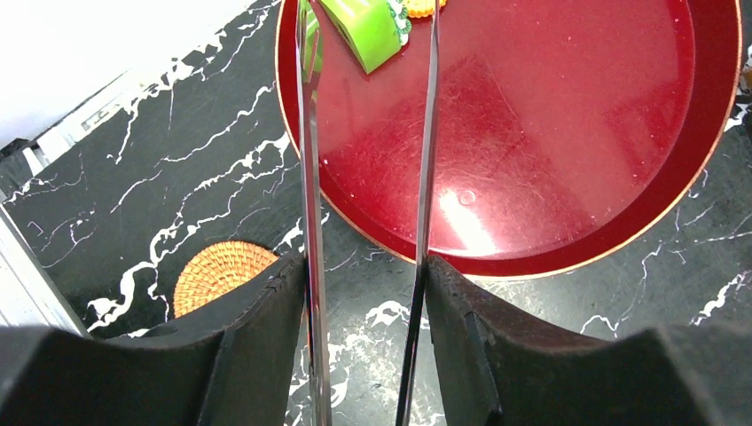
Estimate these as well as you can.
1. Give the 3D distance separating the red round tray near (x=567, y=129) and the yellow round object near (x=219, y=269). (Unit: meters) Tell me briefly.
Best guess: 0.275 m.
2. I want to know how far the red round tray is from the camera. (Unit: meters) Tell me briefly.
Estimated at 0.272 m.
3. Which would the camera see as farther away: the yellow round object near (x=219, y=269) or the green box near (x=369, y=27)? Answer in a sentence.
The yellow round object sits farther back.
